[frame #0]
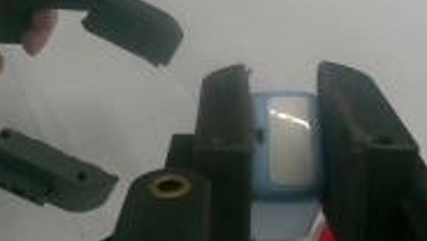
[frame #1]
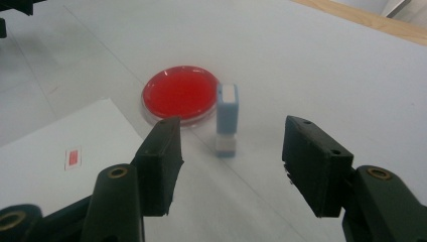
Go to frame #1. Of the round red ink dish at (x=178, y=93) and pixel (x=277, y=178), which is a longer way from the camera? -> round red ink dish at (x=178, y=93)
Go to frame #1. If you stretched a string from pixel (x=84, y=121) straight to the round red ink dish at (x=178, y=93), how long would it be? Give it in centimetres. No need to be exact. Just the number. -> 10
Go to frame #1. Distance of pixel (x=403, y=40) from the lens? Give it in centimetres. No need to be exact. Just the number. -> 28
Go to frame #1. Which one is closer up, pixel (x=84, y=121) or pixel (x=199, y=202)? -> pixel (x=199, y=202)
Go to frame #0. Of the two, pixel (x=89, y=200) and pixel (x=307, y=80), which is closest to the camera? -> pixel (x=89, y=200)
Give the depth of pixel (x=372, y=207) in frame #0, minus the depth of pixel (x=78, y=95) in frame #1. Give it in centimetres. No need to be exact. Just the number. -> -17
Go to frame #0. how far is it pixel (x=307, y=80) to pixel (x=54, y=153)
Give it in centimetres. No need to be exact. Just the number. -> 19
